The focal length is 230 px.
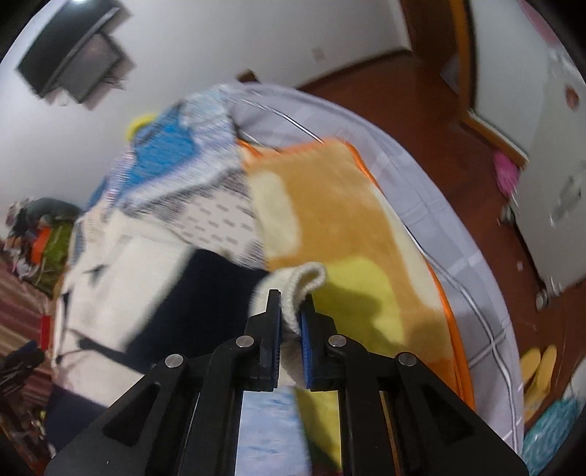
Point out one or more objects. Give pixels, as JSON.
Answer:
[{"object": "sleeve cuff", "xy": [307, 282]}]

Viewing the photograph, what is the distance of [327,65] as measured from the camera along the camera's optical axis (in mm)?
1262

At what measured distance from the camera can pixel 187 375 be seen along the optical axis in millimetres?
62

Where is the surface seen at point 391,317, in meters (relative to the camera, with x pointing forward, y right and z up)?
(0.160, 0.084, -0.059)

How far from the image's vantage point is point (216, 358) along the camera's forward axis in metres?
0.067

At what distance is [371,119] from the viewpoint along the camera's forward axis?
99.8 centimetres

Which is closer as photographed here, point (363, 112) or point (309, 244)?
point (309, 244)

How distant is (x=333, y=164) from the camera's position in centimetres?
27.7

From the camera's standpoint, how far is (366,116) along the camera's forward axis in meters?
1.022

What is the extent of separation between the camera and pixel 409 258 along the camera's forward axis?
174 mm

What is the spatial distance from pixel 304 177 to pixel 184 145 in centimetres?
31.9

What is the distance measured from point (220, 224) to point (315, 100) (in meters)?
0.303

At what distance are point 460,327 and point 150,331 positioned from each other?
10.26 inches

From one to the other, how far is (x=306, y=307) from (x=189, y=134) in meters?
0.466

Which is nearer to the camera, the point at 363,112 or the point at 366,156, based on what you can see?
the point at 366,156

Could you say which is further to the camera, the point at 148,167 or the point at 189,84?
the point at 189,84

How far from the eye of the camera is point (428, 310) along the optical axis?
0.146m

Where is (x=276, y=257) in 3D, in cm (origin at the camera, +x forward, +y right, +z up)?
(24.0, -1.0, -1.4)
